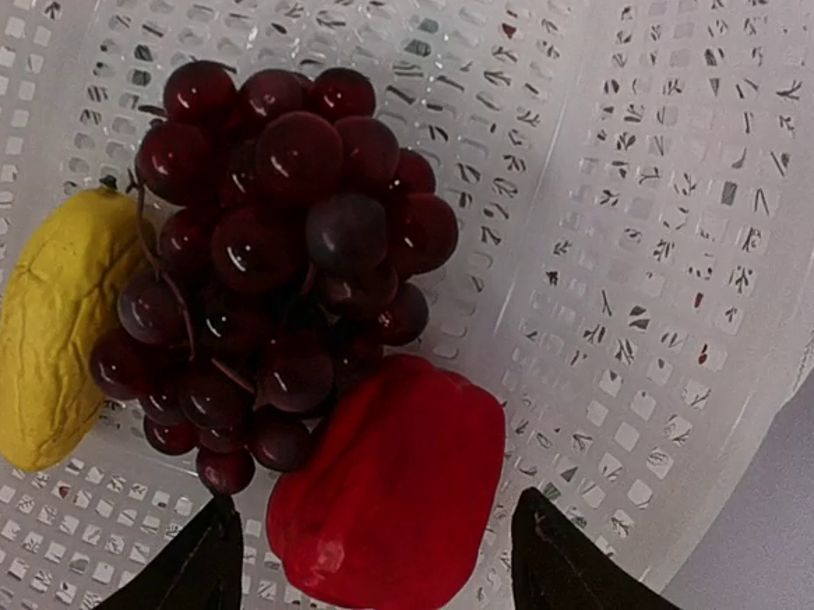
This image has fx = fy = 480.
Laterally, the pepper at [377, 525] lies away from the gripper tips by 0.1 cm right.
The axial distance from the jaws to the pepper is 1.7 cm.
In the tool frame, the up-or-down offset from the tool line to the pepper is 2.9 cm down.
